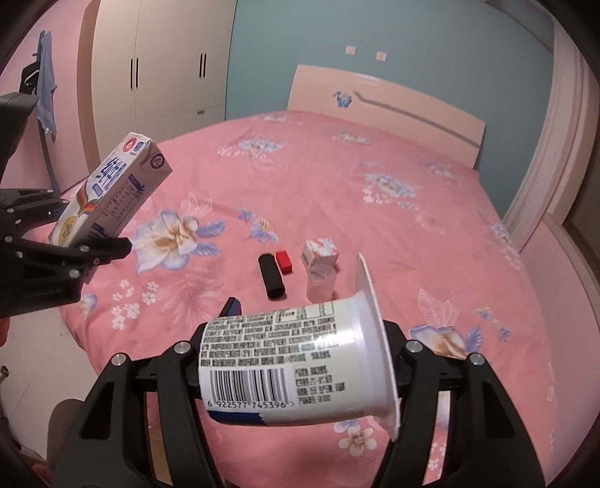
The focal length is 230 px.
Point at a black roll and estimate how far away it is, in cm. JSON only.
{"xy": [272, 276], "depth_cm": 39.6}
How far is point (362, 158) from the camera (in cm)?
104.7
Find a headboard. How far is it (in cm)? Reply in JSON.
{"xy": [386, 109], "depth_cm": 159.2}
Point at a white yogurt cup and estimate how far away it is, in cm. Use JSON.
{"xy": [296, 364], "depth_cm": 6.7}
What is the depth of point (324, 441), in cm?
21.0
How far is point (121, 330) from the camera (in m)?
0.277
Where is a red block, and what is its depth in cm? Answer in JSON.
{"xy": [284, 261], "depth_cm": 43.7}
